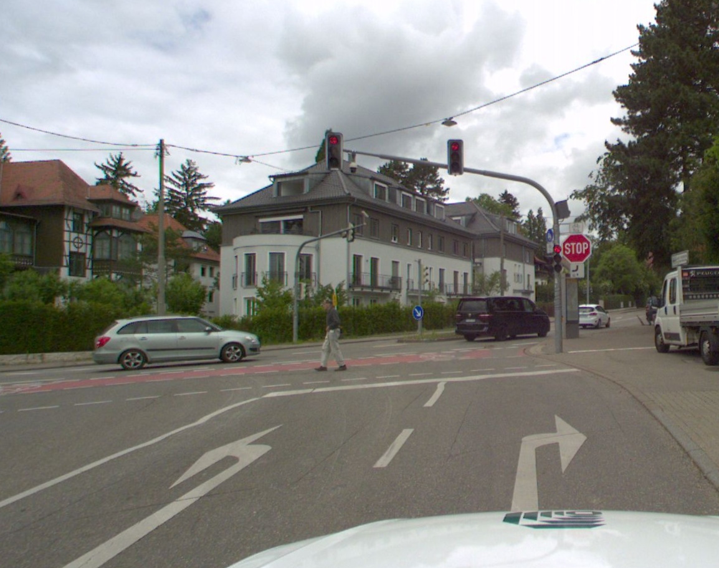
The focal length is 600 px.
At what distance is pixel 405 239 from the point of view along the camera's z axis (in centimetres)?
5241

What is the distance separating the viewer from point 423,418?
757 centimetres

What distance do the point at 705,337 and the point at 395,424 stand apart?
7678mm

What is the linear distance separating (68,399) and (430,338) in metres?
15.3

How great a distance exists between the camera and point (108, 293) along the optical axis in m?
44.8

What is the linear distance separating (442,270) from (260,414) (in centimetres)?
4950

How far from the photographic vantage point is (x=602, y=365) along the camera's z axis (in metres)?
12.3

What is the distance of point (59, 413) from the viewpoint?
441 inches

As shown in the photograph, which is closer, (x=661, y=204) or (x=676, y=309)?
(x=676, y=309)

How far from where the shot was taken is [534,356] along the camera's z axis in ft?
51.4

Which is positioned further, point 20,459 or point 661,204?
point 661,204

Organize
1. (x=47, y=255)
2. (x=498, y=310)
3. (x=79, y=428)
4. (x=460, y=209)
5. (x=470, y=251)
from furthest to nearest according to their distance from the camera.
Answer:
1. (x=460, y=209)
2. (x=470, y=251)
3. (x=47, y=255)
4. (x=498, y=310)
5. (x=79, y=428)

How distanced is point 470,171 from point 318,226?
30.8 meters

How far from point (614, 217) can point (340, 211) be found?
23.4 m

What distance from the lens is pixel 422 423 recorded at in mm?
7206

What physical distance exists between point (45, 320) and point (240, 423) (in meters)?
26.2

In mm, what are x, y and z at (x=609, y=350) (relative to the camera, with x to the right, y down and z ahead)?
(6941, 1877, 15801)

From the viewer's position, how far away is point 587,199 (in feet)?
87.6

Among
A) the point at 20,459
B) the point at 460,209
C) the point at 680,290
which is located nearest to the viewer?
the point at 20,459

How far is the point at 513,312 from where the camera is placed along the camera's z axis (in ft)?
81.9

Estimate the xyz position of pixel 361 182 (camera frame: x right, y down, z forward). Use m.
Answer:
(0.65, -8.02, 50.45)

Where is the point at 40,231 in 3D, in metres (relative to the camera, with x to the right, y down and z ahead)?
(-23.54, -4.11, 57.52)

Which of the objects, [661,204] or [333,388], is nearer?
[333,388]
